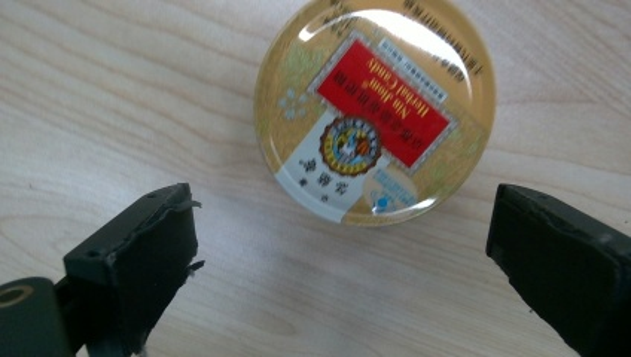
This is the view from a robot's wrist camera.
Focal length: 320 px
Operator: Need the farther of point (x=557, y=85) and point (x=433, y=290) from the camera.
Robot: point (x=433, y=290)
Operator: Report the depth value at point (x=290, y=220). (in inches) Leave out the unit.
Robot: 5.0
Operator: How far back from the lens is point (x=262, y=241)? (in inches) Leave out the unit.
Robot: 5.0
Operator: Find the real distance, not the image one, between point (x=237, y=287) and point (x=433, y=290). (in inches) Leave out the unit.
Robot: 3.3
